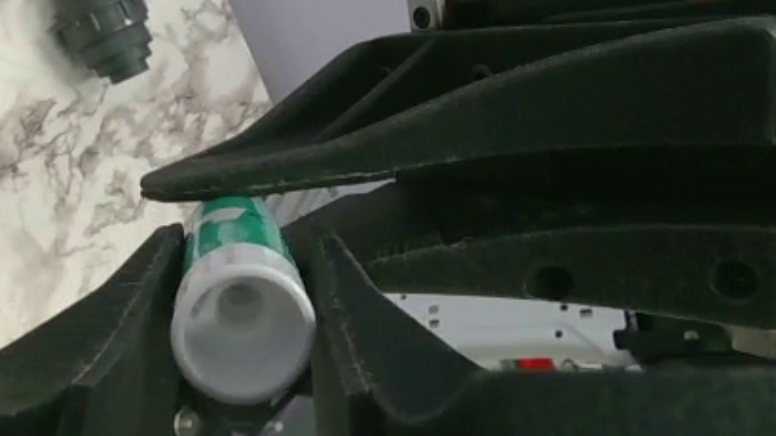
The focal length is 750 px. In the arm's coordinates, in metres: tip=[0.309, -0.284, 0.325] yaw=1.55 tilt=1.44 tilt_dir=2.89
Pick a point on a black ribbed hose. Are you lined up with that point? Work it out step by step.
Black ribbed hose: at (99, 18)
Spot straight below the gripper: left of the picture
Error right in the picture ≈ 0.190 m
Error up in the picture ≈ 0.254 m
Picture right, in the arm's axes = (cos(yaw), sin(yaw)) = (cos(1.55), sin(1.55)) = (0.021, 1.000)
Picture up, in the arm's axes = (-sin(yaw), cos(yaw)) = (-1.000, 0.021)
Move = error right · picture right + error up · picture up = 0.190 · (0.021, 1.000) + 0.254 · (-1.000, 0.021) = (-0.250, 0.195) m
Goal = tip + move = (0.309, -0.284) + (-0.250, 0.195) = (0.059, -0.089) m
Length of the move = √((-0.250)² + 0.195²) = 0.317 m
Lined up (within 0.02 m)? 0.317 ≥ 0.02, so no
